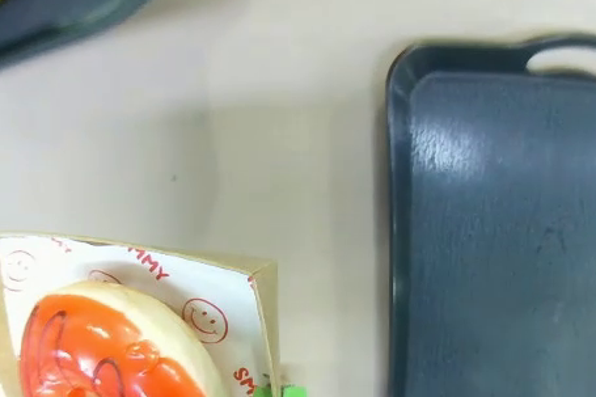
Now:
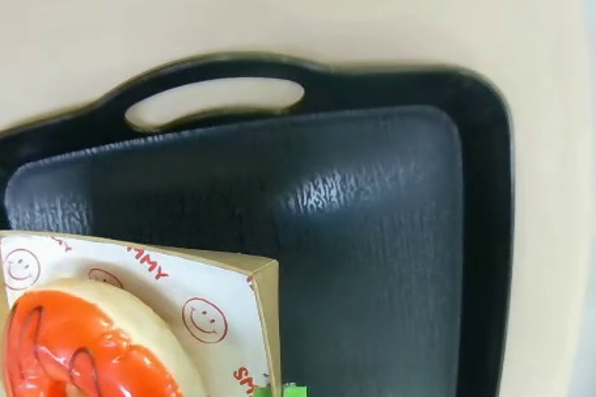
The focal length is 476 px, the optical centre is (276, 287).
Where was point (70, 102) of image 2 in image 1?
[473, 37]
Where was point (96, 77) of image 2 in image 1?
[494, 25]
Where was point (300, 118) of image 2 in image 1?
out of view
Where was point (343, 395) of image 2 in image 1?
out of view
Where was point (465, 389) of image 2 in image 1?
out of view
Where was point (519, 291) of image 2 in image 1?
out of view
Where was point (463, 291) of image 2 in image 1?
out of view
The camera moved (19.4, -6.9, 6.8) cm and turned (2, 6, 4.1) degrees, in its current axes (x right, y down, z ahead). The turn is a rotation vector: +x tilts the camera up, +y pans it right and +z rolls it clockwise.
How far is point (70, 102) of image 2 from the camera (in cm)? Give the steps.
Same point in image 1: (473, 37)
Lens distortion: too large to triangulate
Estimated depth ≈ 21.5 cm
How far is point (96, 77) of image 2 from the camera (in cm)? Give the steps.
Same point in image 1: (494, 25)
Lens distortion: too large to triangulate
Estimated depth ≈ 21.1 cm
